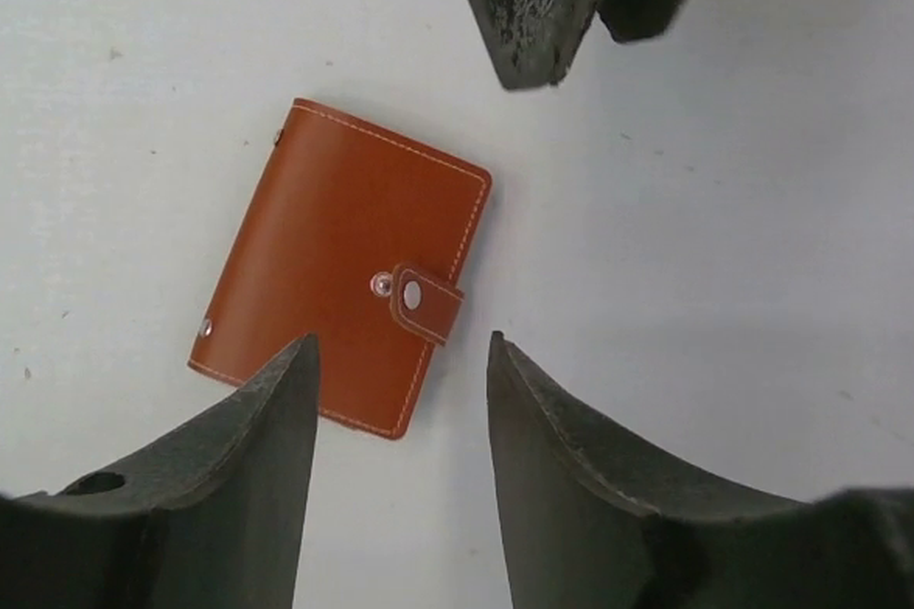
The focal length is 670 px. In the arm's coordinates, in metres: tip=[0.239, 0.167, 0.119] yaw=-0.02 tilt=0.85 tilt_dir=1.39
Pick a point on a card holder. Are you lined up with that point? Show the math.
Card holder: at (341, 274)
Where the gripper would land if it went straight down: (355, 312)
Offset right in the image ≈ -0.005 m
Offset up in the image ≈ 0.013 m
Image right, in the arm's axes = (cos(yaw), sin(yaw)) = (cos(-0.02), sin(-0.02)) = (1.000, -0.020)
Image up, in the arm's axes = (-sin(yaw), cos(yaw)) = (0.020, 1.000)
Move = offset right × image right + offset up × image up = -0.005 × (1.000, -0.020) + 0.013 × (0.020, 1.000) = (-0.005, 0.013) m
Goal = tip + move = (0.239, 0.167) + (-0.005, 0.013) = (0.234, 0.180) m
Distance to move = √((-0.005)² + 0.013²) = 0.014 m
Lined up (within 0.02 m)? 0.014 < 0.02, so yes
